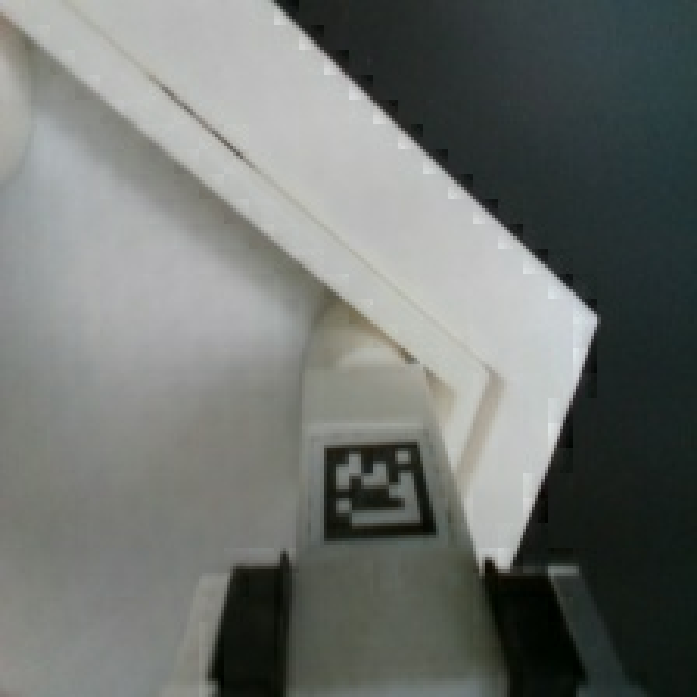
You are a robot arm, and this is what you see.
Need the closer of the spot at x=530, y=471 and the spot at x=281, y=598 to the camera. The spot at x=281, y=598.
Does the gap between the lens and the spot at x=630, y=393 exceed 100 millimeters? Yes.
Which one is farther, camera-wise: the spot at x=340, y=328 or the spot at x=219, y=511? The spot at x=219, y=511.
